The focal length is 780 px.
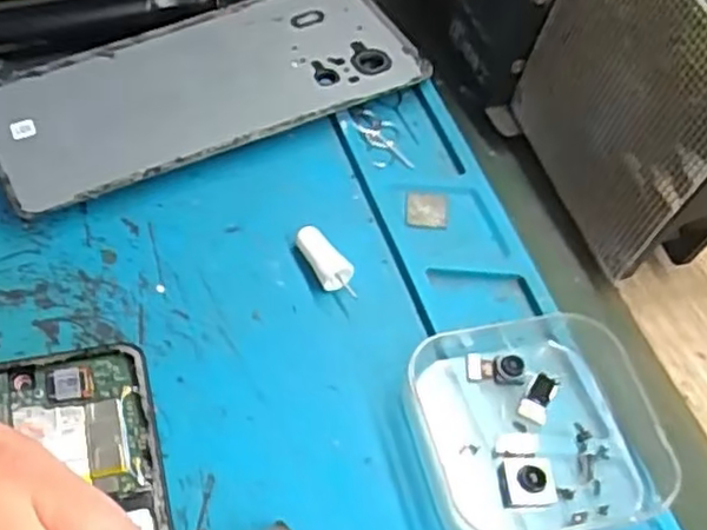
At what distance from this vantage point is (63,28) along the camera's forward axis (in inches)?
11.74

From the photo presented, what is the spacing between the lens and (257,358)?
243 millimetres

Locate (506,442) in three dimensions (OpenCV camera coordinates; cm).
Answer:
(4.2, 5.1, 22.9)

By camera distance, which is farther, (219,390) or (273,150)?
(273,150)

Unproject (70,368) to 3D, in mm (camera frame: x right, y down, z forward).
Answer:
(-85, 31, 224)

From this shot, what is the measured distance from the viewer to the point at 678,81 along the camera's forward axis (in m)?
0.231

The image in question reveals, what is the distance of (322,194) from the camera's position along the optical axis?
11.05 inches

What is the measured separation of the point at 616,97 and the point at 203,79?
141mm

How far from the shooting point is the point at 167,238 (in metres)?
0.263

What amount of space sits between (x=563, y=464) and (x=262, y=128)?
149mm

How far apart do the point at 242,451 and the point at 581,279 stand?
12.9 centimetres

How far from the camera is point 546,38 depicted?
0.901 feet

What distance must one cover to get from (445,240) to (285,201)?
5.6cm

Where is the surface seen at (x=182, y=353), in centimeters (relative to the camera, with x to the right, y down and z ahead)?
(-5.4, 2.8, 24.0)

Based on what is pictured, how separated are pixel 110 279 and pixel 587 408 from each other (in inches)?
6.00

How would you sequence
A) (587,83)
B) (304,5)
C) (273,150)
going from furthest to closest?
(304,5) > (273,150) > (587,83)

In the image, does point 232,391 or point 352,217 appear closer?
point 232,391

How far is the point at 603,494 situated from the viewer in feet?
0.744

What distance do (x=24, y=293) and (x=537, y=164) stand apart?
0.183 metres

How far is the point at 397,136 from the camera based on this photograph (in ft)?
0.989

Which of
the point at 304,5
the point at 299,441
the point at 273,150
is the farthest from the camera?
the point at 304,5

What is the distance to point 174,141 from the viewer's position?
0.272m
